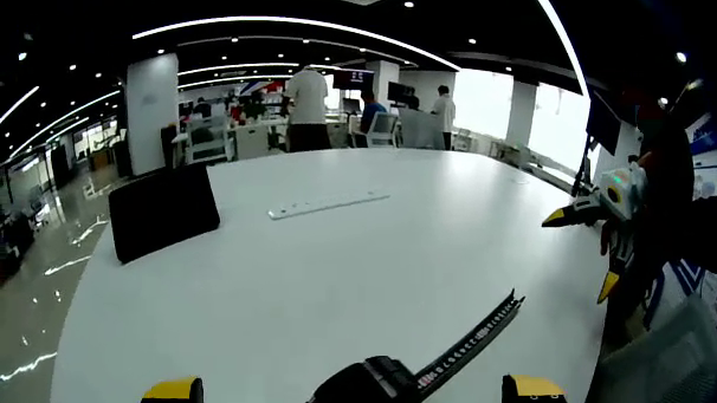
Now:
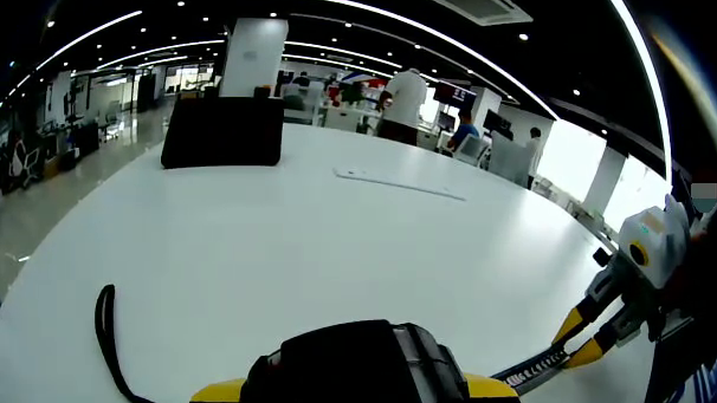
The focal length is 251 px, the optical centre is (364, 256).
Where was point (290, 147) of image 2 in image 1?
[223, 198]
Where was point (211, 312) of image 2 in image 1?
[244, 382]
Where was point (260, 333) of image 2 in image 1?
[286, 381]
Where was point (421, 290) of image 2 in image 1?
[380, 301]
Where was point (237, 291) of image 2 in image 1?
[252, 358]
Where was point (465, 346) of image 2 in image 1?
[426, 332]
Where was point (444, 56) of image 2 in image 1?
[334, 42]
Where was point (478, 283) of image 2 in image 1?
[422, 276]
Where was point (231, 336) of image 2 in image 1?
[268, 392]
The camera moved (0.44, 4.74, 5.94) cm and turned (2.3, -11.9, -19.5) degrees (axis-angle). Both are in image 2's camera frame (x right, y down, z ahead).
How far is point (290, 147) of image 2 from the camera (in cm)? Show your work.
Match in image 1: (223, 198)
Lens distortion: too large to triangulate
Estimated depth ≈ 49.8 cm
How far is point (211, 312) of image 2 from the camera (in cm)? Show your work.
Match in image 1: (244, 382)
Lens distortion: too large to triangulate
Estimated depth ≈ 15.0 cm
